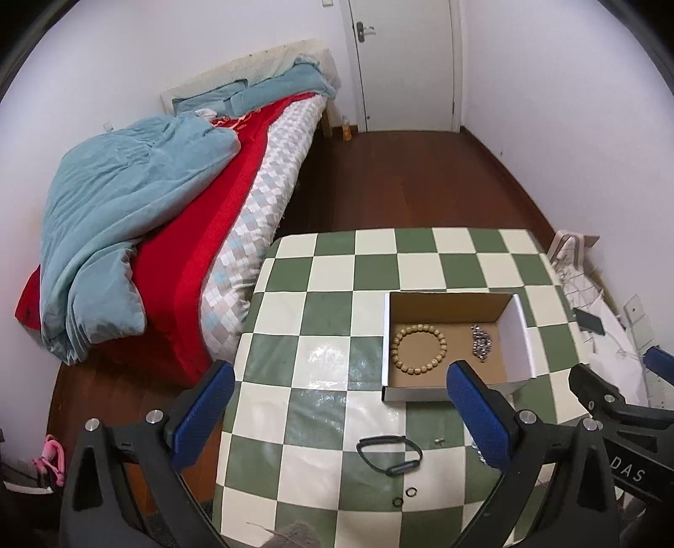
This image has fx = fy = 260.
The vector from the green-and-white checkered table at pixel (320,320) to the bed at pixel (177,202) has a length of 19.0 inches.
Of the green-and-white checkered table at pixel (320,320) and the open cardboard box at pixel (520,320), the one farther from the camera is the green-and-white checkered table.
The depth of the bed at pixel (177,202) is 20.9 inches.
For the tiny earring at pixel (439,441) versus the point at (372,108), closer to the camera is the tiny earring at pixel (439,441).
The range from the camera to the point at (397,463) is 9.6 inches.
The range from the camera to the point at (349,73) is 60.0 inches.
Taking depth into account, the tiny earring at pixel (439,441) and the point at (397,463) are 2.2 inches apart.
